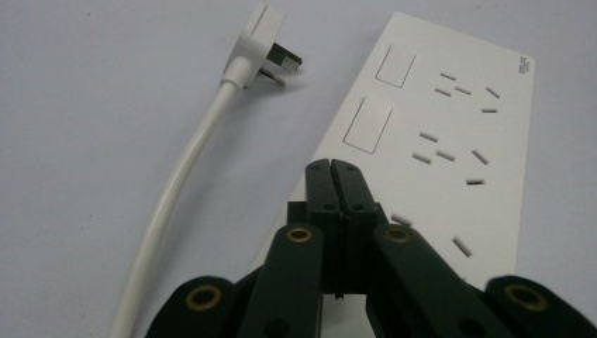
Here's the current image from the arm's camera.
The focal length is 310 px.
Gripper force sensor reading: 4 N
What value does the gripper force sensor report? The gripper force sensor reports 4 N.
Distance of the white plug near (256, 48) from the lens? About 14.9 centimetres.
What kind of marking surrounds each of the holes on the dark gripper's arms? Brass-coloured rings
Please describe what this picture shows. A dark robotic gripper is positioned over a white power strip, with a white plug and its cable lying to the left on a pale surface.
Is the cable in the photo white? Yes, it is.
